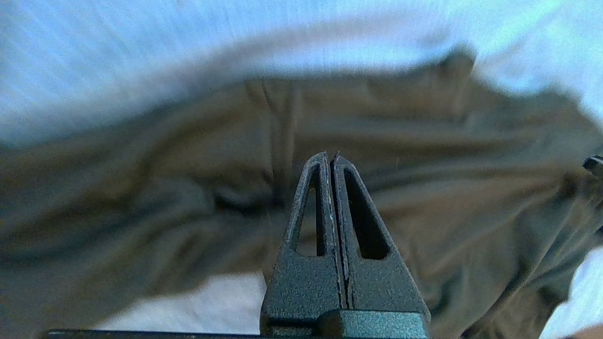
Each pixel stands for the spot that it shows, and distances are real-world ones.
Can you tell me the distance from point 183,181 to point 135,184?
2.7 cm

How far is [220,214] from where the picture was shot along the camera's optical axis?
0.204m

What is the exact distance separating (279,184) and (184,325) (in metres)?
0.113

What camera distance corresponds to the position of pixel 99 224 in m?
0.181

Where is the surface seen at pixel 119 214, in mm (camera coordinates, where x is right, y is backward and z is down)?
(-109, -183, 24)

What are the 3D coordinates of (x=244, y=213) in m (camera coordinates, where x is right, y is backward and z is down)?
(-0.039, -0.209, 0.026)

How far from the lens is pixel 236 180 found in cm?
19.8

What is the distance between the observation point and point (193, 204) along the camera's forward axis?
19.4cm

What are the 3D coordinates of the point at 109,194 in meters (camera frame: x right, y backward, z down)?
(-0.113, -0.179, 0.011)

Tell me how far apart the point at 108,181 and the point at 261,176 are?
90 mm

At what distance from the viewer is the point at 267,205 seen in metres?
0.211

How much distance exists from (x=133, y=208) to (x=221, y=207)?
52 mm

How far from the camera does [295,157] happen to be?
20.7 centimetres

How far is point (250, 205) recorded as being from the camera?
0.209m

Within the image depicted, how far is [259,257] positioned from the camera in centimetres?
21.1

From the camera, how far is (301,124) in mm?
213
